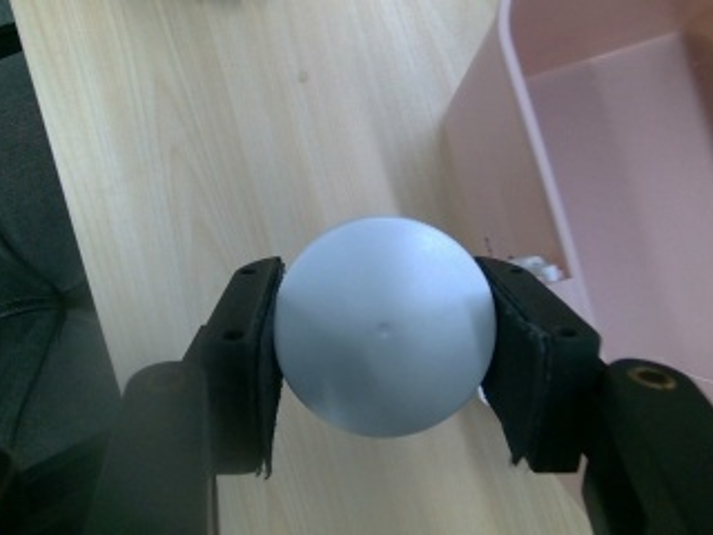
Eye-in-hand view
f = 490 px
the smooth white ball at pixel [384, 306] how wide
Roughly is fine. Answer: 39 mm
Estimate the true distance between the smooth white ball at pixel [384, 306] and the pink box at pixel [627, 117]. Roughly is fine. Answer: 237 mm
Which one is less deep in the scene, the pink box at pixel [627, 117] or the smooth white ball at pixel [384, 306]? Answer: the smooth white ball
